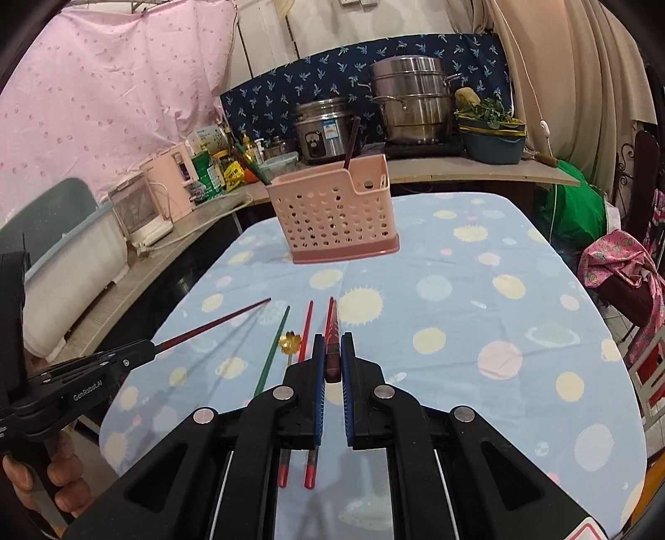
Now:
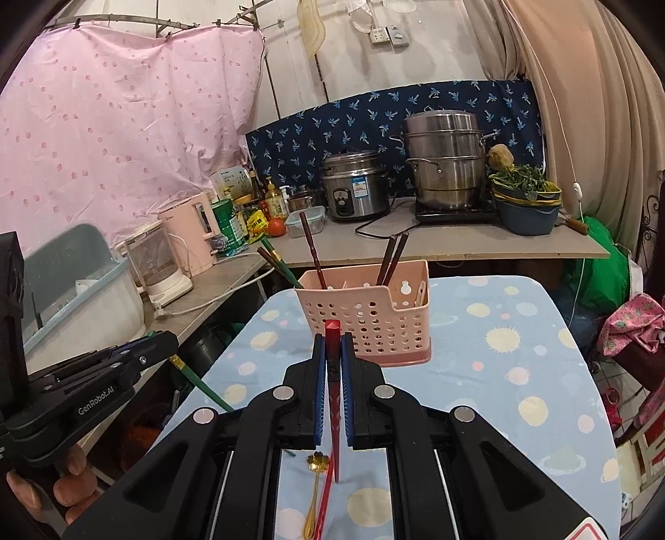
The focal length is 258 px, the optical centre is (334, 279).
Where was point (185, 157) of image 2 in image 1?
[163, 118]
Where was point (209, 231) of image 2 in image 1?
[188, 178]
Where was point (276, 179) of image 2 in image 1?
[250, 134]
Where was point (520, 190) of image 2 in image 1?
[483, 120]
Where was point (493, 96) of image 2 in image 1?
[460, 48]
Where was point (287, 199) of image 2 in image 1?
[262, 150]
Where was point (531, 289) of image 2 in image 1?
[498, 201]
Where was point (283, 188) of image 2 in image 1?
[257, 141]
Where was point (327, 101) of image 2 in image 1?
[298, 58]
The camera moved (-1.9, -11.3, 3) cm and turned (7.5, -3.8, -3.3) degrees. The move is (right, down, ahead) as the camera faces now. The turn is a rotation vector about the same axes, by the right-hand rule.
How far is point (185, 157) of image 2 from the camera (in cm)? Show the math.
In image 1: (163, 118)
Lens distortion: too large to triangulate
Estimated depth ≈ 87.0 cm
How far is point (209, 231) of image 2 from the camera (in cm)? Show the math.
In image 1: (188, 178)
Lens distortion: too large to triangulate
Estimated depth ≈ 79.0 cm
